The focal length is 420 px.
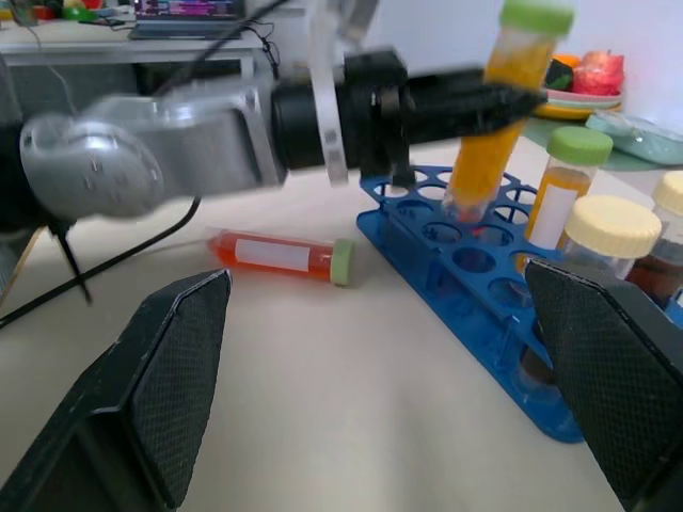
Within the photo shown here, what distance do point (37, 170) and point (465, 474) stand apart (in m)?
0.252

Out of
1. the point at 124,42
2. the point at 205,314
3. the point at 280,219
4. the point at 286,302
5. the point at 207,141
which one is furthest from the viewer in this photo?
the point at 124,42

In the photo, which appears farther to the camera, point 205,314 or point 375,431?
point 375,431

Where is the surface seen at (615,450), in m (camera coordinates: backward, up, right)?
(-0.068, -0.033, 0.046)

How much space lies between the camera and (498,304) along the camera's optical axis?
0.773 ft

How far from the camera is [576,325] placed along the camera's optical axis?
3.11 inches

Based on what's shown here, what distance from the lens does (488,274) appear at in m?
0.255

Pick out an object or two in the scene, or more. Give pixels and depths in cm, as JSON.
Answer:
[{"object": "red test tube", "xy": [279, 257], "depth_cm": 30.2}]

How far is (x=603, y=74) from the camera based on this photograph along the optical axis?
0.663m

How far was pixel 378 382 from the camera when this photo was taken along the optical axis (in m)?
0.234

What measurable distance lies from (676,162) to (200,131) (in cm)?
63.1

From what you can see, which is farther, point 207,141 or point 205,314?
point 207,141

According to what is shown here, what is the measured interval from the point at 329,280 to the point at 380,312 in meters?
0.046

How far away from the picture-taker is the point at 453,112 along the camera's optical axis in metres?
0.213

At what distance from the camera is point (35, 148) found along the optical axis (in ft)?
0.670

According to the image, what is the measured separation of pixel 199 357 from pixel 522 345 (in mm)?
203

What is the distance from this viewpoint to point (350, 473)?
0.190 metres

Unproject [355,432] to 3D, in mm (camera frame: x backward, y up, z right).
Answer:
(-207, -89, 10)
